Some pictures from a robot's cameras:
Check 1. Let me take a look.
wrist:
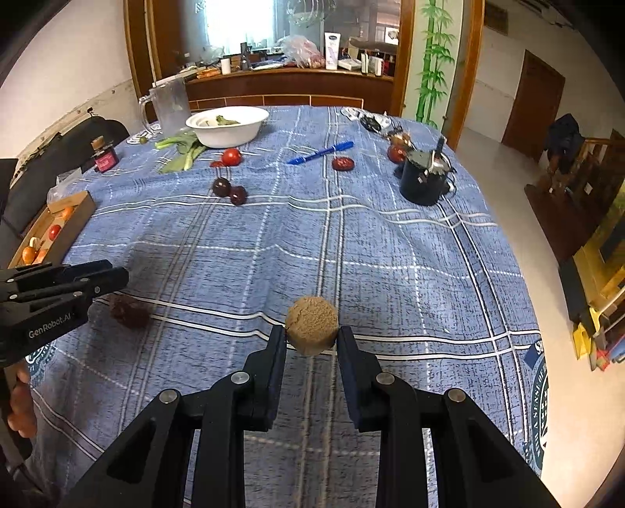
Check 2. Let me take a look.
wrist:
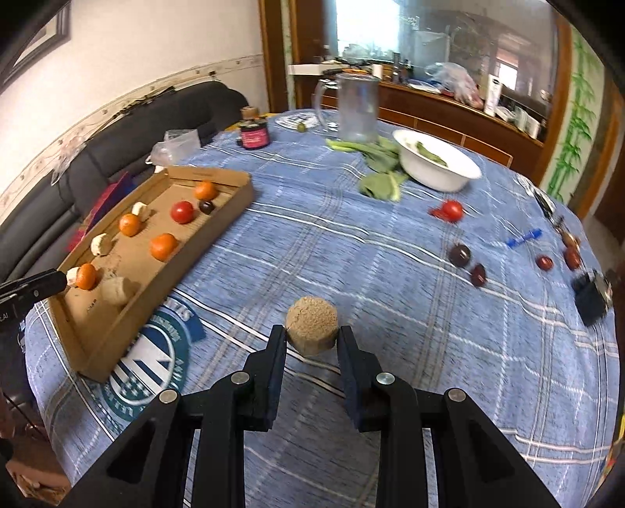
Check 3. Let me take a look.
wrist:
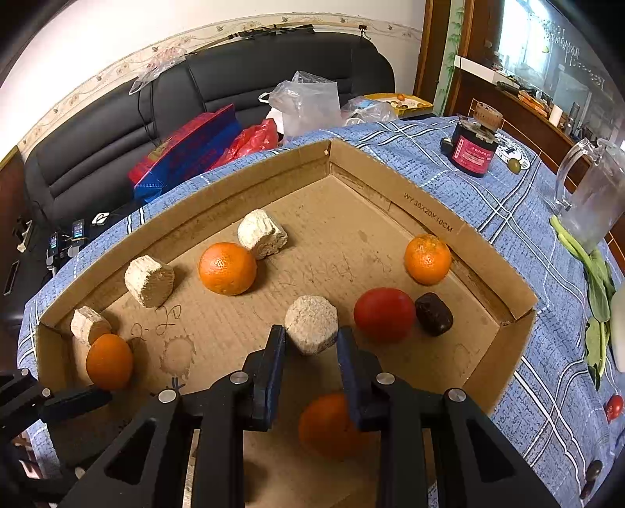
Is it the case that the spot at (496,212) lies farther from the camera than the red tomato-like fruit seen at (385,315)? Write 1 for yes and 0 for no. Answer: 1
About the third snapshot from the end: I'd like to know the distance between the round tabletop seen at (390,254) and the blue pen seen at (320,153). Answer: 216 millimeters
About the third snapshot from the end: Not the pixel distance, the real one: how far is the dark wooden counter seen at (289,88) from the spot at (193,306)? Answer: 921 millimeters
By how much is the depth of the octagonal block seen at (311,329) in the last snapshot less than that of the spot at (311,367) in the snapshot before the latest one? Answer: 58 millimeters
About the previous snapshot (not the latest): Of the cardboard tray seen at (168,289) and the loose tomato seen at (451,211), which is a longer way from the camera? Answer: the loose tomato
